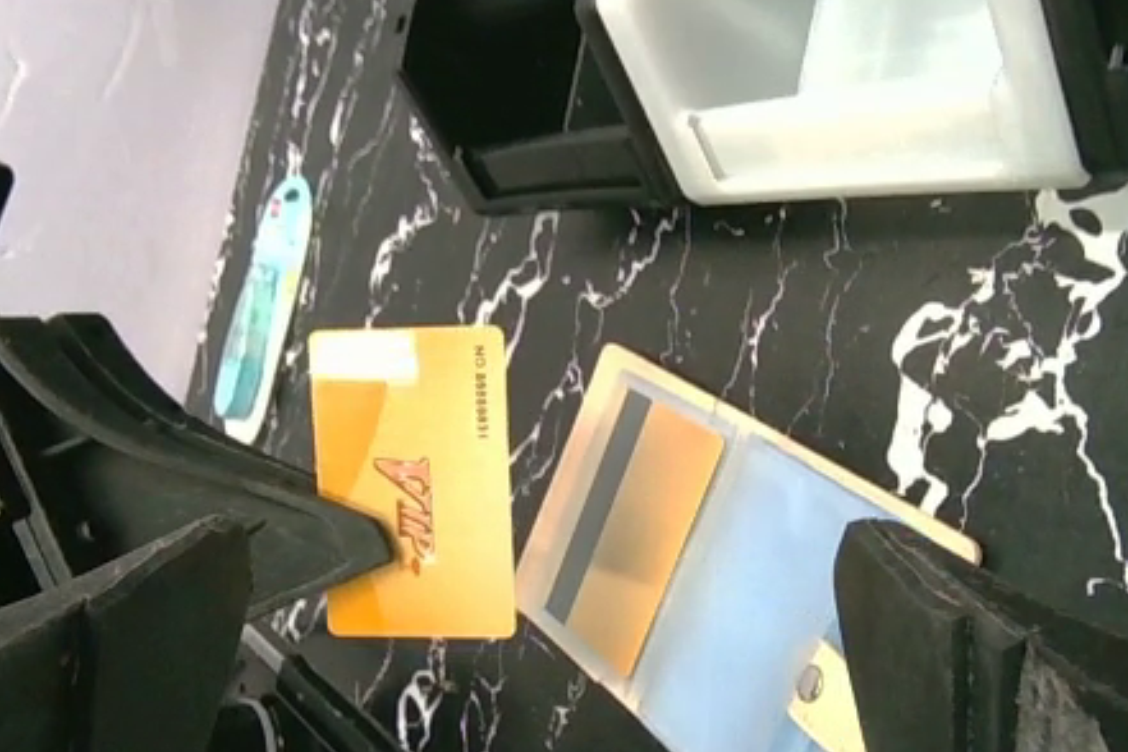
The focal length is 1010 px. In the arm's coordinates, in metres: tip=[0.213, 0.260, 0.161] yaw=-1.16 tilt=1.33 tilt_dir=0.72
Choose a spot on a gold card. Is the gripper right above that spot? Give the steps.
Gold card: at (407, 400)
Where the gripper would land: (1023, 607)
Error right in the image ≈ -0.108 m
Error up in the image ≈ 0.058 m
Image right, in the arm's axes = (cos(yaw), sin(yaw)) = (cos(-1.16), sin(-1.16)) = (0.399, -0.917)
Image up, in the arm's axes = (-sin(yaw), cos(yaw)) = (0.917, 0.399)
Move = error right · image right + error up · image up = -0.108 · (0.399, -0.917) + 0.058 · (0.917, 0.399) = (0.010, 0.122) m
Target = tip + move = (0.213, 0.260) + (0.010, 0.122) = (0.223, 0.382) m
Distance to move = √(0.010² + 0.122²) = 0.122 m
Lined up (within 0.02 m)? 0.122 ≥ 0.02, so no
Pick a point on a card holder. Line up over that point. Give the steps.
Card holder: at (676, 566)
Where the gripper would land: (1023, 607)
Error right in the image ≈ -0.107 m
Error up in the image ≈ 0.023 m
Image right, in the arm's axes = (cos(yaw), sin(yaw)) = (cos(-1.16), sin(-1.16)) = (0.399, -0.917)
Image up, in the arm's axes = (-sin(yaw), cos(yaw)) = (0.917, 0.399)
Move = error right · image right + error up · image up = -0.107 · (0.399, -0.917) + 0.023 · (0.917, 0.399) = (-0.022, 0.107) m
Target = tip + move = (0.213, 0.260) + (-0.022, 0.107) = (0.191, 0.367) m
Distance to move = √((-0.022)² + 0.107²) = 0.109 m
Lined up to begin with (within 0.02 m)? 0.109 ≥ 0.02, so no
